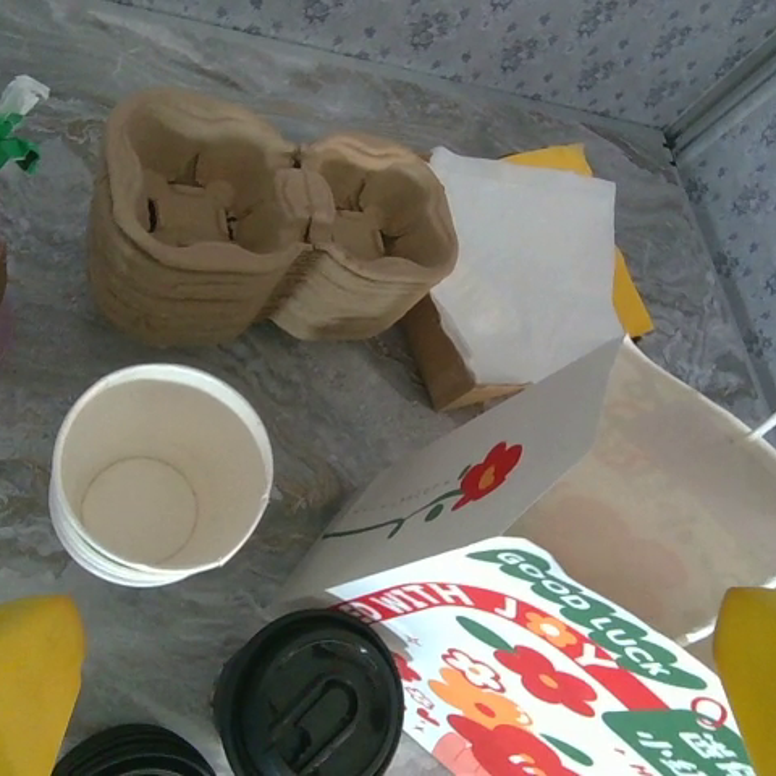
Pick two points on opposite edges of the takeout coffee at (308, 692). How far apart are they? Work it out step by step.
Physical span: about 8.9 cm
Edge pixels: (214, 692), (403, 692)
Span in the image = 403 - 214 = 189 px
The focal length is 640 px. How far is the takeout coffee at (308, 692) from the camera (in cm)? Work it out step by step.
Distance from the camera = focal length * physical span / span in the image = 640 * 8.9 / 189 = 30.1 cm
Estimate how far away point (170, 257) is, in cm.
30.8
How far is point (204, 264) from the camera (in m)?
0.317
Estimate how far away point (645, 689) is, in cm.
22.1
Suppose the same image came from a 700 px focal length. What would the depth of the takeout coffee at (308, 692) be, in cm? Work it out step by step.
Distance from the camera = focal length * physical span / span in the image = 700 * 8.9 / 189 = 33.0 cm
